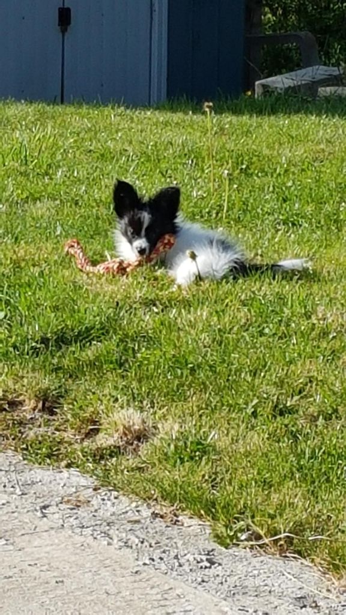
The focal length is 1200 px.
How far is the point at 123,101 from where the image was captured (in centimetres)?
1503

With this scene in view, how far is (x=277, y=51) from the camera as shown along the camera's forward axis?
22.5 m

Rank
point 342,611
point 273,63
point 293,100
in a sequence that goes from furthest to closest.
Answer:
point 273,63 > point 293,100 > point 342,611

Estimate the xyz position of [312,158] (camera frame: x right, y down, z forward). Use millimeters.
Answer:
(1079, -1158, 9312)

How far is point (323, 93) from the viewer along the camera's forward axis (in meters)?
14.6

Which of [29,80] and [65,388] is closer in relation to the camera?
[65,388]

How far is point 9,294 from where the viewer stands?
5762 mm

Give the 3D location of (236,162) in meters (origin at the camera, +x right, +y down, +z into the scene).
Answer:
(0.48, -1.10, 9.08)

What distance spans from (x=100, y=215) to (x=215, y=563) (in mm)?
4343

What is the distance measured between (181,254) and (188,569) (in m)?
3.09

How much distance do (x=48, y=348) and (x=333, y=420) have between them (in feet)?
4.42

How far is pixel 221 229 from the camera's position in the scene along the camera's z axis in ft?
24.0

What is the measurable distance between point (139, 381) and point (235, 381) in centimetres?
38

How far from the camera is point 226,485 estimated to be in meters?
3.91

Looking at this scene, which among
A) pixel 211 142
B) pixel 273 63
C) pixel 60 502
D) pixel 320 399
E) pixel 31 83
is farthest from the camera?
pixel 273 63

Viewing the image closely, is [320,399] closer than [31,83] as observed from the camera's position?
Yes

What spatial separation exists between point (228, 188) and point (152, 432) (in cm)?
417

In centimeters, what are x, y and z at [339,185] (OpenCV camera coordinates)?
(119, -87, 854)

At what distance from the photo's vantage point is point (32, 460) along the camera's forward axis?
4277 millimetres

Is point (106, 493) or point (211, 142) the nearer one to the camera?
point (106, 493)

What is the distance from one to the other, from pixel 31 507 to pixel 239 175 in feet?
17.3

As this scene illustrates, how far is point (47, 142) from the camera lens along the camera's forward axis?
952 centimetres

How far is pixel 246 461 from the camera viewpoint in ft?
13.4
